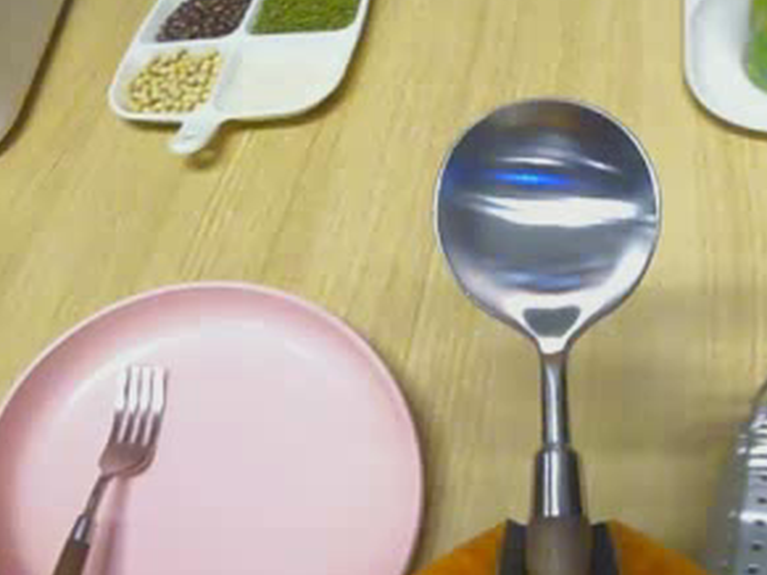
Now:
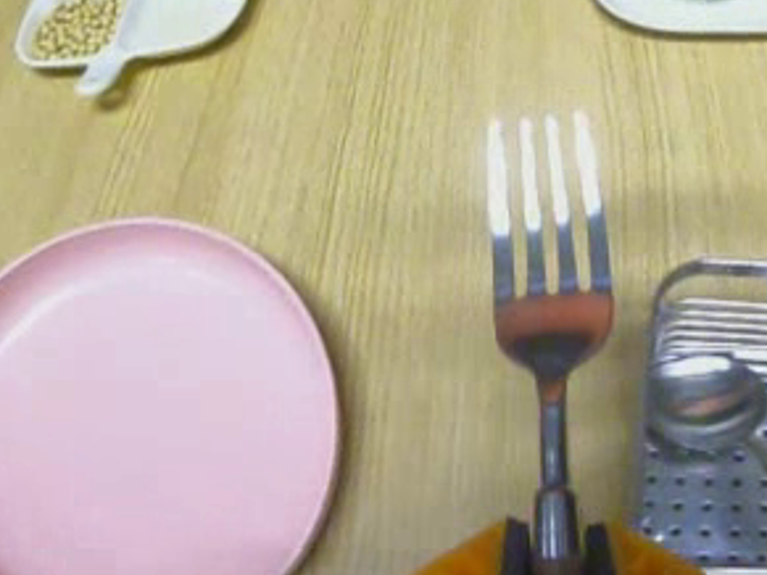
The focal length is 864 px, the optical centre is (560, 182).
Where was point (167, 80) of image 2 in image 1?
[261, 144]
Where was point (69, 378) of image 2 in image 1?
[141, 432]
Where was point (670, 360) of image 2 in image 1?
[758, 457]
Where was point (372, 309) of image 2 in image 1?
[459, 388]
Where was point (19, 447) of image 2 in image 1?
[84, 492]
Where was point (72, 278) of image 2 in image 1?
[153, 333]
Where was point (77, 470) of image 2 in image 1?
[141, 523]
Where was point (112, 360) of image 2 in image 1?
[187, 417]
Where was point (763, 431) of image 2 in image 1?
out of view
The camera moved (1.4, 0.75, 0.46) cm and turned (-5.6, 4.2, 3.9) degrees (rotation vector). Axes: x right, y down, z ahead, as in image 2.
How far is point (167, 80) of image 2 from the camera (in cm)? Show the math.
Match in image 1: (261, 144)
Lens distortion: too large to triangulate
Depth by eye ≈ 43.3 cm
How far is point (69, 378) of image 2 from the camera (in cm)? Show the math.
Match in image 1: (141, 432)
Lens distortion: too large to triangulate
Depth by eye ≈ 32.0 cm
